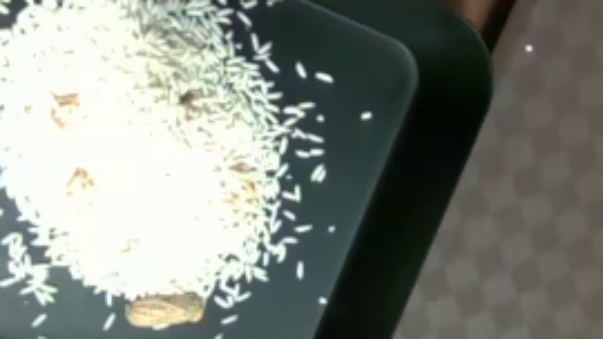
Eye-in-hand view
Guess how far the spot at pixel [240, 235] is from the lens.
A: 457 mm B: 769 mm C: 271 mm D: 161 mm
C: 271 mm
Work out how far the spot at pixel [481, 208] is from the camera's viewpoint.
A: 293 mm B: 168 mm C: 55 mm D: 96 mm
A: 293 mm
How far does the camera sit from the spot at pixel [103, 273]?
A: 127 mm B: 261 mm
B: 261 mm
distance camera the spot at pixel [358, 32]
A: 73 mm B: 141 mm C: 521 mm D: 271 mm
D: 271 mm
